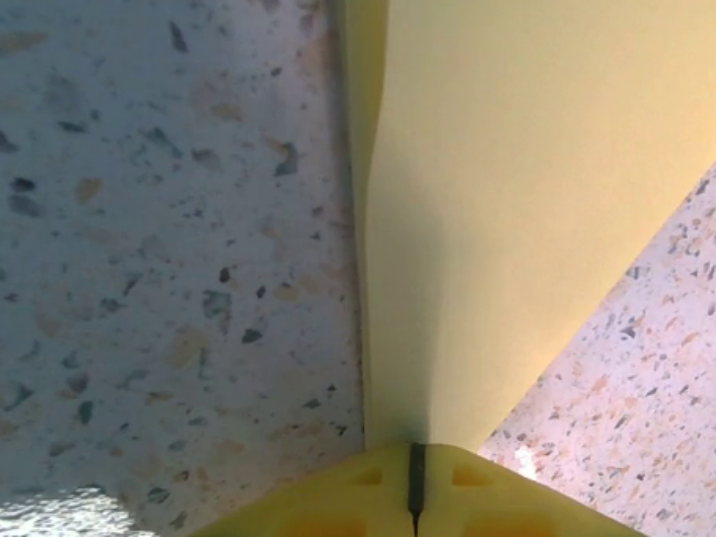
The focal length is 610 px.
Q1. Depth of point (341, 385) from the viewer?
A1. Around 82 mm.

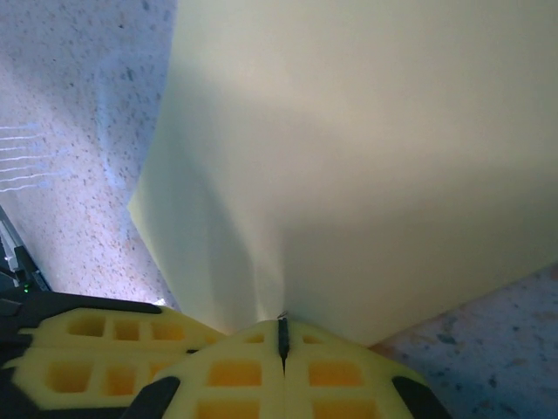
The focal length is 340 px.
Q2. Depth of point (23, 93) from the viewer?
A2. Around 245 mm.

